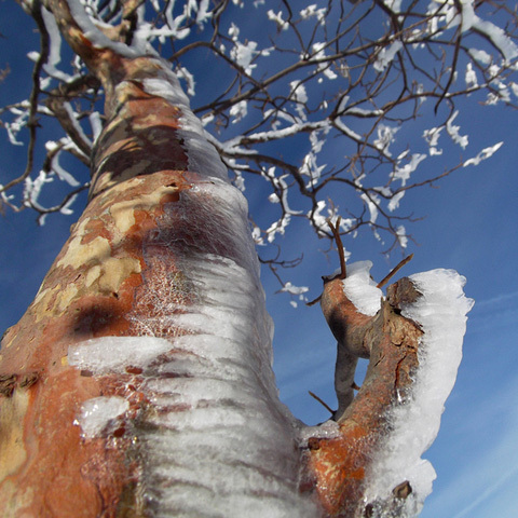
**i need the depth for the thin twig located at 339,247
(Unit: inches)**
Its depth is about 21.3 inches.

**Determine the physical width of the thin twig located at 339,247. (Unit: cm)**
About 0.6 centimetres.

